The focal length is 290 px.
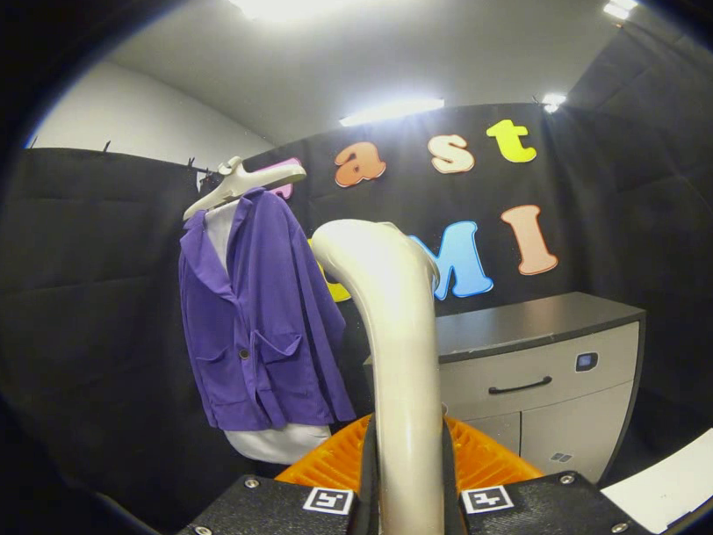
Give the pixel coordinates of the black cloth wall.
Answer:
(680, 229)

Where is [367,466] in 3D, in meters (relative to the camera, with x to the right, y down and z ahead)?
(0.000, 0.084, 0.082)

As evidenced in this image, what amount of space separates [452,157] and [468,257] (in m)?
0.49

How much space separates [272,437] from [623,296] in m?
1.08

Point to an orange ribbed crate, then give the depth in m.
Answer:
[486, 458], 0.079 m

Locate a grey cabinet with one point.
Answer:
(540, 387)

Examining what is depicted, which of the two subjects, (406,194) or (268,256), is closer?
(268,256)

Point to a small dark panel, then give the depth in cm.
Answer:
[586,363], 33.8 cm

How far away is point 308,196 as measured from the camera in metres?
1.27

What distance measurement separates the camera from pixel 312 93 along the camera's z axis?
8.121 ft

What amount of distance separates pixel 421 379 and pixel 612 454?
64.2 cm

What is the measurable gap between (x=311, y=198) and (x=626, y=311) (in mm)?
1234

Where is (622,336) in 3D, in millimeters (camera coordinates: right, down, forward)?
(434, 121, 310)

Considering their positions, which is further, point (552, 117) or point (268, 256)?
point (552, 117)

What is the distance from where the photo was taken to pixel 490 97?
2.52 m

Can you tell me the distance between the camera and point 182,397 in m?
0.91

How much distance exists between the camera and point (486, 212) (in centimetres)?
97.4

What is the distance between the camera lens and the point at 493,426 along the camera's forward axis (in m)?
0.39

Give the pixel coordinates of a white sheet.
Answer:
(675, 480)

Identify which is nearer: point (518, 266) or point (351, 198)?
point (518, 266)

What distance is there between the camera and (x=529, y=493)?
0.149 feet

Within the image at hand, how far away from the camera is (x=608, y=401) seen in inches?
12.15
